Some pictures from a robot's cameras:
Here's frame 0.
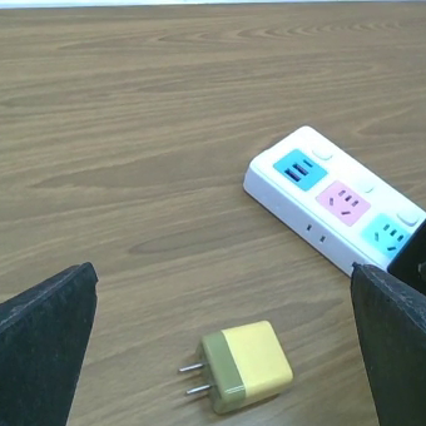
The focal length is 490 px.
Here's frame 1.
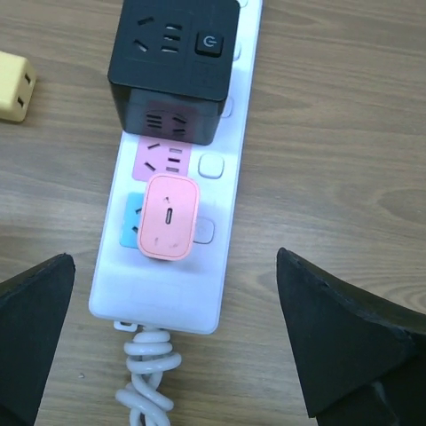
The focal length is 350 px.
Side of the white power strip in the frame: left.
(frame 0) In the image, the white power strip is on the right.
